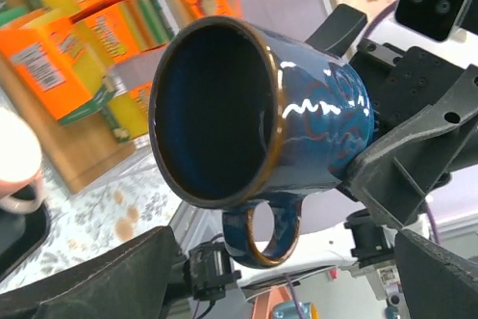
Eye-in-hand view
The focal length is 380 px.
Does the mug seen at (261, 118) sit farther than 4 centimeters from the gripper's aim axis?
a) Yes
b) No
b
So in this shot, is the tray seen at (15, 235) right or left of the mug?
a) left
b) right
a
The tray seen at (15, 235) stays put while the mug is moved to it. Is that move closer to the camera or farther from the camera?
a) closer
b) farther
b
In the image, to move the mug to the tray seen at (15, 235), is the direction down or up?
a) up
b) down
b
